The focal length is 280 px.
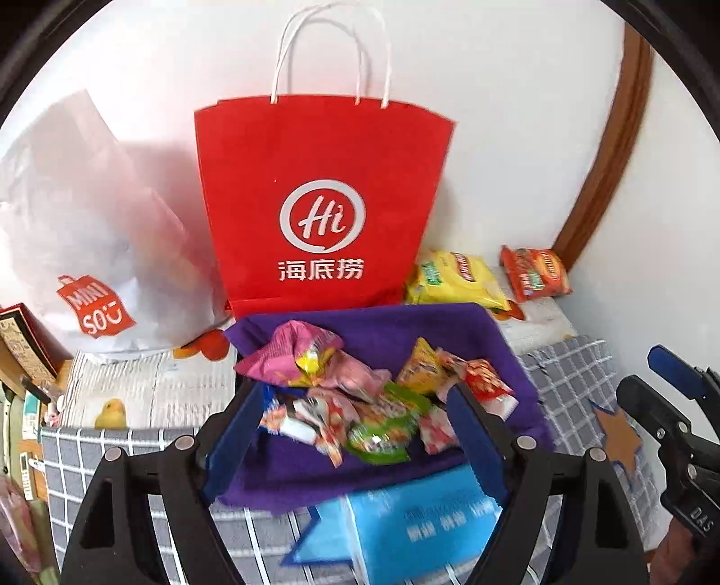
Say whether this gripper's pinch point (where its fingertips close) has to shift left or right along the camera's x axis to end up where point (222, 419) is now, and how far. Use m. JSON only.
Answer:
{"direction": "left", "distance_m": 0.044}

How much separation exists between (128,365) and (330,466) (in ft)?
0.968

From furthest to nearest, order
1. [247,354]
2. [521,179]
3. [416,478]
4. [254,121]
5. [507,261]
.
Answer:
[507,261], [521,179], [247,354], [416,478], [254,121]

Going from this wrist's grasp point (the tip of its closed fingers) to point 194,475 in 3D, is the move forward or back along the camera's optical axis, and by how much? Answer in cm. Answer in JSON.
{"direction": "back", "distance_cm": 7.2}

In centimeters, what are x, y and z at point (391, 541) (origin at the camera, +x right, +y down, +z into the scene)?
(2.7, 17.1, 15.4)

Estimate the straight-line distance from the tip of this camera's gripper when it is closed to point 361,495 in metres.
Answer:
0.120

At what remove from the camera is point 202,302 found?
302mm

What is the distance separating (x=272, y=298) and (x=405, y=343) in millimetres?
179

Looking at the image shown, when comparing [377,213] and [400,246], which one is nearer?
[377,213]

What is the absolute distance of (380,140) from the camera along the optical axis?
0.684 ft

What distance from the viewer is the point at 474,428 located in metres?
0.083

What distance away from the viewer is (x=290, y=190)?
0.760ft

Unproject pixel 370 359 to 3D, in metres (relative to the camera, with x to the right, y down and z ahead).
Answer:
(0.019, 0.057, 0.335)

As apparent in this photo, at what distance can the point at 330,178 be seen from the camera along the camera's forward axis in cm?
23.1

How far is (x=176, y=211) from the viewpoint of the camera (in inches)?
11.42

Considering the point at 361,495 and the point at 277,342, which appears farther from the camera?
the point at 277,342

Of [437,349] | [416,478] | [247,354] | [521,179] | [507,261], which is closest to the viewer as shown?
[416,478]

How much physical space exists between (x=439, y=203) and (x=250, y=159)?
1.001ft

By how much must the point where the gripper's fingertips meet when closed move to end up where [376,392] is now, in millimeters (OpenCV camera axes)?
(22, 47, 144)

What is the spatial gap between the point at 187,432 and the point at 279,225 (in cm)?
23.6

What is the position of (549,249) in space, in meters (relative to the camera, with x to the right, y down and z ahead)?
(0.484, -0.157, 0.552)

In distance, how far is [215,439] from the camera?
0.069m

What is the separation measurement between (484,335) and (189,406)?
38.8cm

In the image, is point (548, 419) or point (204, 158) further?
point (548, 419)

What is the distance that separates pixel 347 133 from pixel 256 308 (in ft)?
0.742

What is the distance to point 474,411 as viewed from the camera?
0.088m

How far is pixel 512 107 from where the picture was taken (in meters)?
0.279
